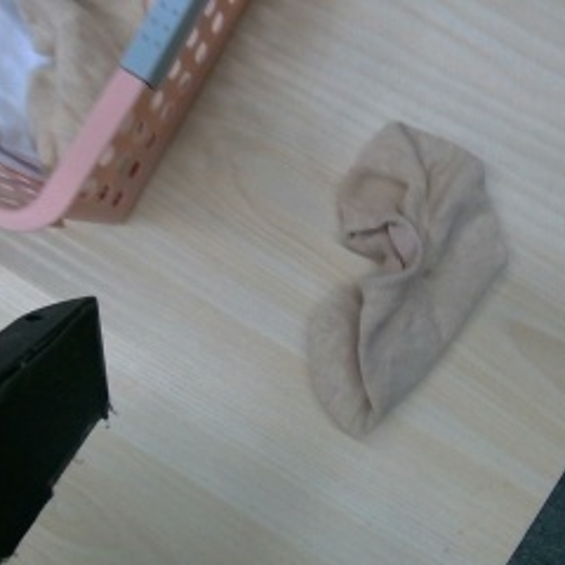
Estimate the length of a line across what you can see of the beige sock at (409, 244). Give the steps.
Actual span ≈ 13.8 cm
Edges: (313, 394), (468, 153)
Span in pixels = sqrt((468 - 313)^2 + (394 - 153)^2) = 287 px
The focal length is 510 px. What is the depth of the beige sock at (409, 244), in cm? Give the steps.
Distance = focal length * actual span / span in pixels = 510 * 13.8 / 287 = 24.5 cm
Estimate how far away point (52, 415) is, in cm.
7.3
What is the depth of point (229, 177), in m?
0.25
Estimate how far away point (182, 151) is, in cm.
25.2
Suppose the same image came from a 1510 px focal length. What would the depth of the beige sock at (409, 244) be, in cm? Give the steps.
Distance = focal length * actual span / span in pixels = 1510 * 13.8 / 287 = 72.6 cm
